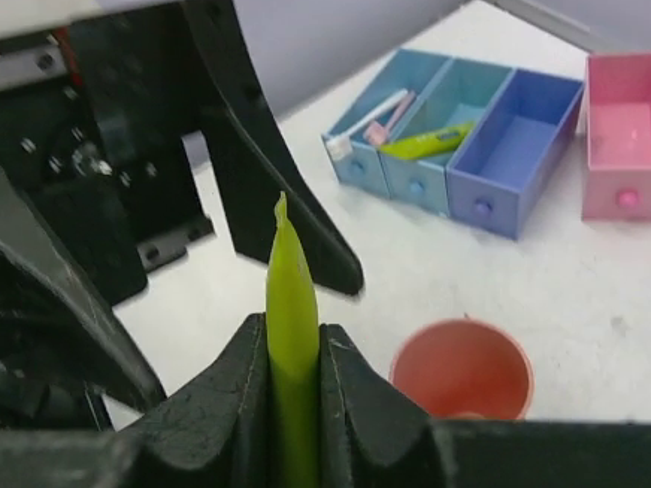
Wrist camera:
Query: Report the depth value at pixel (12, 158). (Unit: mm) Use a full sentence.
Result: Along the camera's viewing axis, pixel (12, 158) is 196 millimetres out.
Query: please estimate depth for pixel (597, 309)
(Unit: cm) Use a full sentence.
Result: Pixel (597, 309) lies at roughly 53.4 centimetres from the camera.
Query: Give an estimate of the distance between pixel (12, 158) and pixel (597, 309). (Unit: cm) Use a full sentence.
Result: distance from pixel (12, 158) to pixel (597, 309) is roughly 49.6 centimetres
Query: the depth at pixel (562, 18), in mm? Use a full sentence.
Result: In this image, the depth of pixel (562, 18) is roughly 799 millimetres.
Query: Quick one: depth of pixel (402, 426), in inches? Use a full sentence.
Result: From the lens, pixel (402, 426) is about 3.2 inches away.
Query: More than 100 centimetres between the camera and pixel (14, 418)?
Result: no
